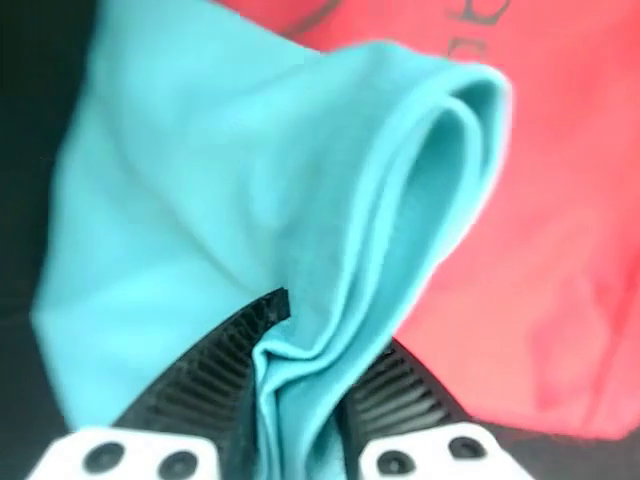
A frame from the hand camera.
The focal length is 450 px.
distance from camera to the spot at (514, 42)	0.19 m
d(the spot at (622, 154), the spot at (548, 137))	0.03 m
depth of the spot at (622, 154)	0.20 m
